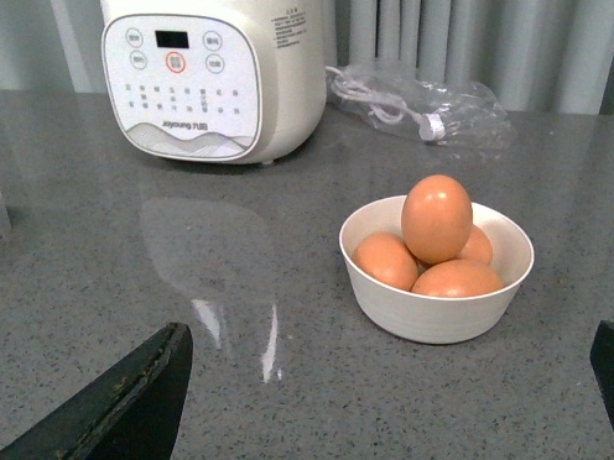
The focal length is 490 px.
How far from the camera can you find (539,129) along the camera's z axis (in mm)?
608

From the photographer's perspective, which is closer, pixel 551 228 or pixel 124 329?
pixel 124 329

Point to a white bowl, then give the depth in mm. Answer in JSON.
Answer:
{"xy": [431, 317], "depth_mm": 266}

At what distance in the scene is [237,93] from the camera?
44.1 cm

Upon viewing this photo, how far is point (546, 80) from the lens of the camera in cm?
66.8

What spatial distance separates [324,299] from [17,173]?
374 mm

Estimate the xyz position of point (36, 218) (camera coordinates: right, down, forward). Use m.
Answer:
(-0.231, -0.010, 0.437)

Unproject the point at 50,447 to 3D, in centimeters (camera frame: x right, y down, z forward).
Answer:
(-3.5, 2.9, 6.9)

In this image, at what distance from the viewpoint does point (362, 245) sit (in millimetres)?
316

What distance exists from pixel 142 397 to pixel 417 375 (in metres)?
0.215

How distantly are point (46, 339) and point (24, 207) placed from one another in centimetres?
19.6

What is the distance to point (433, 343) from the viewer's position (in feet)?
0.956

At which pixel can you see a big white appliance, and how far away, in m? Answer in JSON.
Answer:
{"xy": [212, 61], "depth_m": 0.430}

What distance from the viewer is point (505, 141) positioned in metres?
0.557

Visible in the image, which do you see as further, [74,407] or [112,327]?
[112,327]

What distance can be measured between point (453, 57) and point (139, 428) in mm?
673

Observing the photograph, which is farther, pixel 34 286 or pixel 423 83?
pixel 423 83

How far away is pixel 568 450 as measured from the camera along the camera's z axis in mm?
228

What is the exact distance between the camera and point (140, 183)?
491 mm

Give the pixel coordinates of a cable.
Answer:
(432, 129)
